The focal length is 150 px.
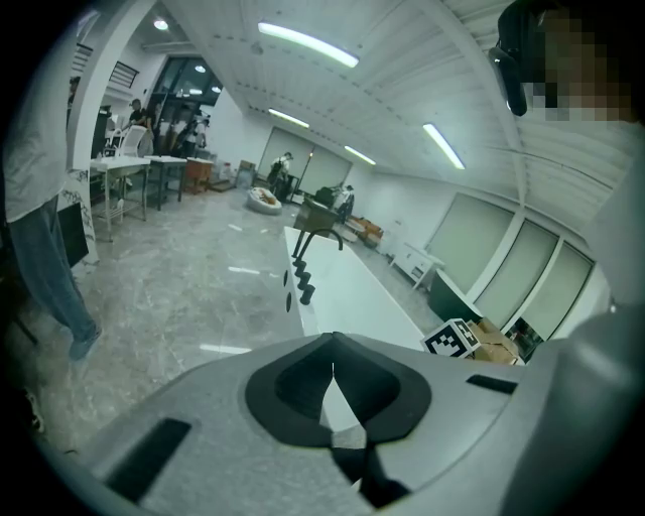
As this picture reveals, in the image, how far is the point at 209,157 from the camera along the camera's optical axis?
12.177 feet

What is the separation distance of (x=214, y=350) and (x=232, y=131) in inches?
273.47

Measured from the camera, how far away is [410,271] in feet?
11.067

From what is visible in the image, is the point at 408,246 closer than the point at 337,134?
Yes

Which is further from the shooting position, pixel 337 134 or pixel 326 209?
pixel 337 134

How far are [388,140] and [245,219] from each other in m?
3.867

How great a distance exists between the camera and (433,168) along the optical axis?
3120 mm

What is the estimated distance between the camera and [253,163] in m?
5.019

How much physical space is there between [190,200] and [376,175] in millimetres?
6478

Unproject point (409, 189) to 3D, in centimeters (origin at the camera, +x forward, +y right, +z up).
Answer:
(434.9, 266.4, 230.1)

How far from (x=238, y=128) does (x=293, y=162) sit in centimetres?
256.0

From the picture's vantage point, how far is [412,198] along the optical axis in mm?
4206

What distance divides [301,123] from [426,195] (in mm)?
4211

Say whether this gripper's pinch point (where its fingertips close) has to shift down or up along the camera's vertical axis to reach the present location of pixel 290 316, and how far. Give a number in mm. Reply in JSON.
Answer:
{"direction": "down", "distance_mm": 222}

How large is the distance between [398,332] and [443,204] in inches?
161.07

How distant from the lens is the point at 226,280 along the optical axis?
1.276 meters

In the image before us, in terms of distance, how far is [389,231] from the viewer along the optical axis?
14.763ft

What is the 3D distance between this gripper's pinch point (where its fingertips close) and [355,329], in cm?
121.3

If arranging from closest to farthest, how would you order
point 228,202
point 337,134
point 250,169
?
1. point 228,202
2. point 337,134
3. point 250,169

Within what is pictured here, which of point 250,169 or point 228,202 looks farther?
point 250,169

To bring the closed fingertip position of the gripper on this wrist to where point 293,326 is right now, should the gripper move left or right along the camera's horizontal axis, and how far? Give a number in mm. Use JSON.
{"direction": "left", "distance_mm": 157}

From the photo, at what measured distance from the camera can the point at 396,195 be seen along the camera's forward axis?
15.714 feet

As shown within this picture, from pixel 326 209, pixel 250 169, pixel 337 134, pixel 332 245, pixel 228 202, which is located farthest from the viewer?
pixel 250 169

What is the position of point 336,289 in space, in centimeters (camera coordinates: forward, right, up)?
(156.7, 9.4, -29.7)

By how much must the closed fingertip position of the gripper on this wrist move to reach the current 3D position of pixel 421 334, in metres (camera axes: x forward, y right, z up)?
(0.669, 0.555, -0.382)

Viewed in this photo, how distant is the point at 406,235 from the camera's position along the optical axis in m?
4.223

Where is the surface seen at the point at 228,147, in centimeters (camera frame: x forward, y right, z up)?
(436.7, -368.6, 424.7)
